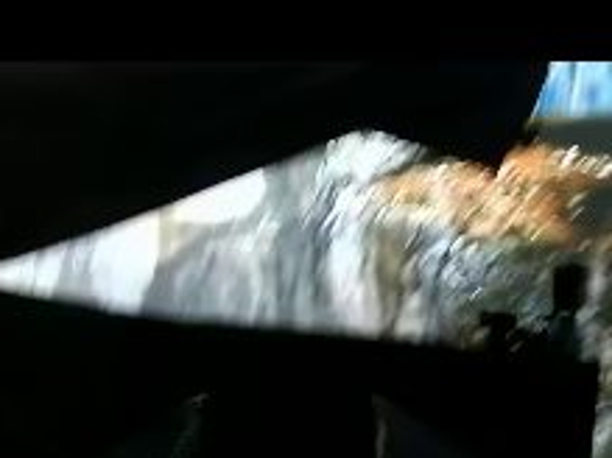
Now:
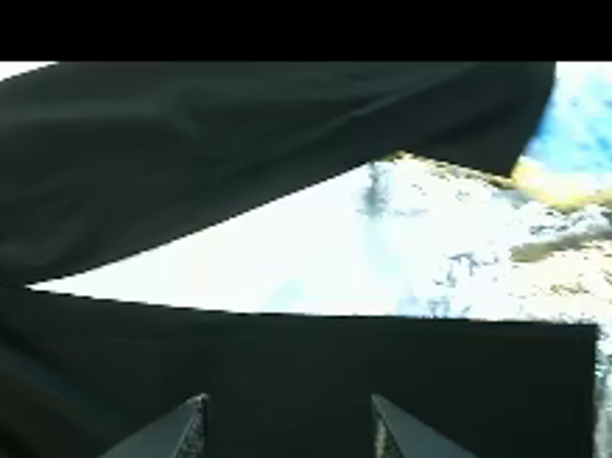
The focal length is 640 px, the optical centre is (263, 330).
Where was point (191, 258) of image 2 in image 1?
[131, 250]
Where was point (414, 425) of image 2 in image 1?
on the gripper
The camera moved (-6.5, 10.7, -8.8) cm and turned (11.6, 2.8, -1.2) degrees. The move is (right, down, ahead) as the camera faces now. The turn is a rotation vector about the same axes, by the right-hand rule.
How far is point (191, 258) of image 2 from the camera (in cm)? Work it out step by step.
Match in image 1: (131, 250)
Lens distortion: small
Without the rotation = (131, 250) rotated by (-11.6, -2.8, 1.2) degrees = (99, 377)
Shift in y = 377 - 258 = 119 px
Pixels from centre = 377 - 330 = 47 px
Depth = (focal length * move down - pixels from centre * move ahead) / shift = (640 * 10.7 - 47 * (-8.8)) / 119 = (6848 - (-413.6)) / 119 = 7261.6 / 119 = 61.0 cm
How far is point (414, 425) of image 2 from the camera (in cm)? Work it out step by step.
Match in image 1: it moves with the camera, so can't triangulate
Depth by eye ≈ 14.6 cm
